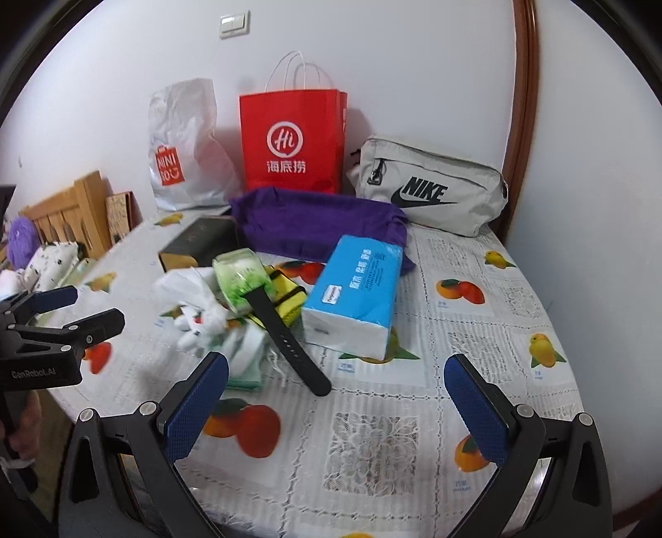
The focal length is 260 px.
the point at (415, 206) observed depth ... 20.0 inches.
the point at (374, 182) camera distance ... 20.6 inches.
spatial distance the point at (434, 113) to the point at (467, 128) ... 4.2 inches.
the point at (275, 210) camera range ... 21.4 inches.
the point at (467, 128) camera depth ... 21.3 inches.
